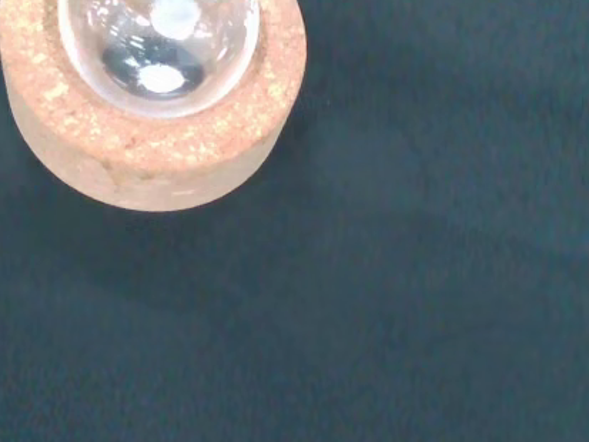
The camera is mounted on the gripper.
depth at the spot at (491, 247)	0.26m
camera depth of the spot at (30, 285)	0.22m
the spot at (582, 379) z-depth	0.25m
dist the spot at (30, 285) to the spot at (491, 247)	0.13m
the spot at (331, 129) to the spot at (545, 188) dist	0.07m
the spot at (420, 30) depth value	0.28m
